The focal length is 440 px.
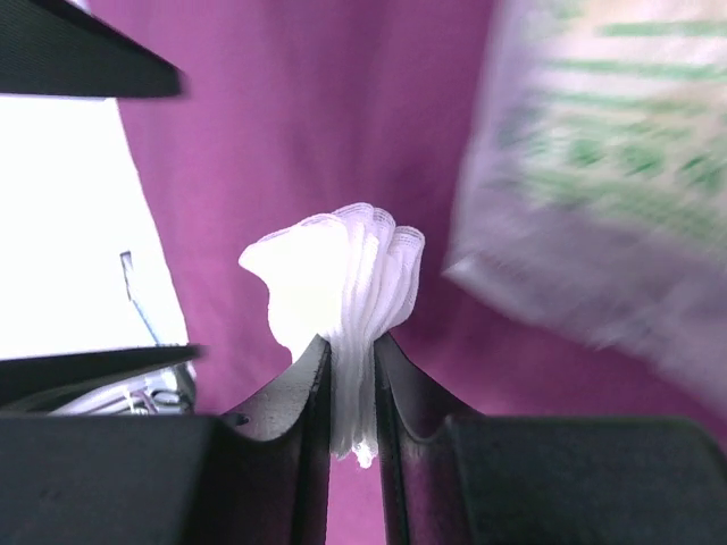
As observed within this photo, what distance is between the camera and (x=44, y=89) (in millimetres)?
134

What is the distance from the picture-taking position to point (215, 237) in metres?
0.30

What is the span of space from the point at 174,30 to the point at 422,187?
8.22 inches

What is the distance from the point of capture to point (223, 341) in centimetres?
36.2

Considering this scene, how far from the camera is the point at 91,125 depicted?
496 millimetres

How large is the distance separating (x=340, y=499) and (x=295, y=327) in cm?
18.1

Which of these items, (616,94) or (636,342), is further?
(636,342)

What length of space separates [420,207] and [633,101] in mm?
83

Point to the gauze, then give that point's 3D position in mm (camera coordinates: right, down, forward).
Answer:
(342, 279), at (-4, 3, 124)

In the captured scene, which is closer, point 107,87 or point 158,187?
point 107,87

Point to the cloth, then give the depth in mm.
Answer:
[297, 112], 184 mm

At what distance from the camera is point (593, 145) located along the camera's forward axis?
0.07m

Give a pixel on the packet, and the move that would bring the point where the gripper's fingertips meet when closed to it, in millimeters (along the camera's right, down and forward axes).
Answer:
[601,193], offset (44, -34, -72)

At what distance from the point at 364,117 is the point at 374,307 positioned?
7.0 centimetres

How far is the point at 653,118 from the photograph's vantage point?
0.202ft

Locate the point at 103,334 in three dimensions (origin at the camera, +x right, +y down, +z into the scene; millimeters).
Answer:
(-397, 100, 680)

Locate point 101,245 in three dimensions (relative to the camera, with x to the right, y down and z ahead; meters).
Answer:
(-0.349, -0.034, 0.592)

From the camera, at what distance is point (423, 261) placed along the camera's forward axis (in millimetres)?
151

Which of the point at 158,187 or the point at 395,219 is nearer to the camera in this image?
the point at 395,219

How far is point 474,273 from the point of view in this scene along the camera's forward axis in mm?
132
